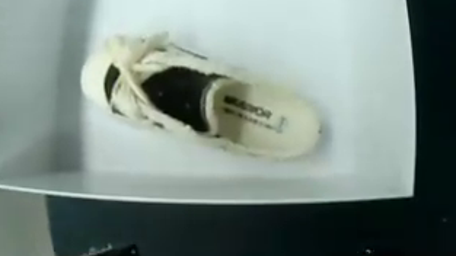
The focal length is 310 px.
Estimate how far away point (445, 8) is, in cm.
34.7
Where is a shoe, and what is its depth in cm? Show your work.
Pixel: (155, 83)
Edges: (186, 136), (218, 64)
Span in pixels = √((218 − 186)² + (136 − 64)²) = 79 px
Actual span ≈ 6.9 cm
Depth = focal length × actual span / span in pixels = 310 × 6.9 / 79 = 27.1 cm
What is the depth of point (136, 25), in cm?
33.9
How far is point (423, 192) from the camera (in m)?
0.348
